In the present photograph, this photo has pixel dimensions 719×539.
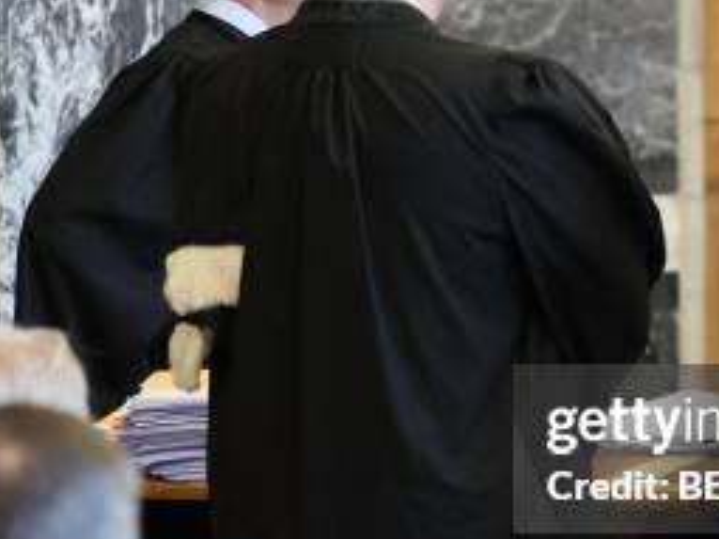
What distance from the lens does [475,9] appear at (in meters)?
17.6

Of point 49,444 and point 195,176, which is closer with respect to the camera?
point 49,444

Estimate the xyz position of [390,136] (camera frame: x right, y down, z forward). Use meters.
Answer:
(0.05, -0.21, 9.49)

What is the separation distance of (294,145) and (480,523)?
675 millimetres

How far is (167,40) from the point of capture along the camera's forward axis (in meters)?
12.0

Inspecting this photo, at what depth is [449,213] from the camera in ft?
30.9

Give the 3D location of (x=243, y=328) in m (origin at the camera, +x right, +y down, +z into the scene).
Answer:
(-0.19, 0.10, 9.81)

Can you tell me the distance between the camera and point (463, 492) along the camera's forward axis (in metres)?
9.57

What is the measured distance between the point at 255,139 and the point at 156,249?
2.17 metres

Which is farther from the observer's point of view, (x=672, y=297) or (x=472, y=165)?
(x=672, y=297)

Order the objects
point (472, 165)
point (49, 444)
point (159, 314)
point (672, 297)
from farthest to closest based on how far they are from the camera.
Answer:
point (672, 297)
point (159, 314)
point (472, 165)
point (49, 444)

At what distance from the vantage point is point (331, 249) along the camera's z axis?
957 centimetres

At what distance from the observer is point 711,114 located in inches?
831

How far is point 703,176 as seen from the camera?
20.3m

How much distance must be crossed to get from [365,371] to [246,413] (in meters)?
0.34

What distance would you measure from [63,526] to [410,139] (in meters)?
4.30

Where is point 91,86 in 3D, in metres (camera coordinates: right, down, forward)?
(-0.64, -0.44, 14.36)

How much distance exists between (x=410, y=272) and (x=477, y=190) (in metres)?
0.19

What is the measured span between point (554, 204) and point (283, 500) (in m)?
0.72

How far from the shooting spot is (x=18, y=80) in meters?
13.8

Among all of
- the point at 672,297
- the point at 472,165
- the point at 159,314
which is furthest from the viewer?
the point at 672,297

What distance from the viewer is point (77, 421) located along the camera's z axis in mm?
5383
